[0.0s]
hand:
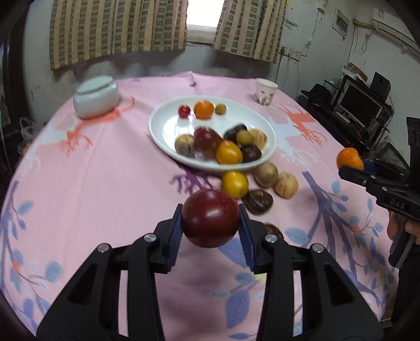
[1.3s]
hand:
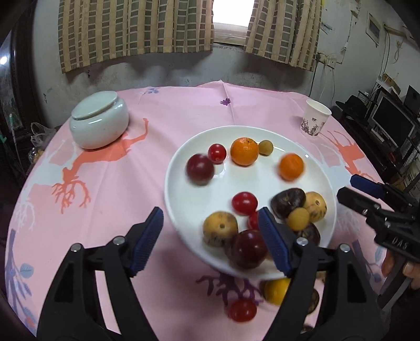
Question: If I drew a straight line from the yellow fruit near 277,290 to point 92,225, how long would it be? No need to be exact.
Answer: About 0.24 m

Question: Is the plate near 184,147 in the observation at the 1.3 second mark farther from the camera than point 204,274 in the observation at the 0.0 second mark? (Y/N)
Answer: Y

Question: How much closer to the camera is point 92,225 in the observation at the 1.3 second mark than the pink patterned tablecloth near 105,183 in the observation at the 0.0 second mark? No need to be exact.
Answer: 0.04 m

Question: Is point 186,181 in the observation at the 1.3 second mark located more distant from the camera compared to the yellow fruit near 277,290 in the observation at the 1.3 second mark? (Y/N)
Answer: Y

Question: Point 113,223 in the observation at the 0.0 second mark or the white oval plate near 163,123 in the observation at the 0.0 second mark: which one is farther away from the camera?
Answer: The white oval plate near 163,123 in the observation at the 0.0 second mark

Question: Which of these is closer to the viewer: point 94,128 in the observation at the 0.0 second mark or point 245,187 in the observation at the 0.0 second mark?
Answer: Point 245,187 in the observation at the 0.0 second mark

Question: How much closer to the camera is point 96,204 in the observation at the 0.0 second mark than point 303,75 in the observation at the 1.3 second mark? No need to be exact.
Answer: 0.65 m

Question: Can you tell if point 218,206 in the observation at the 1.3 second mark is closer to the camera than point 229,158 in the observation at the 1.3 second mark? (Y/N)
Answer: Y

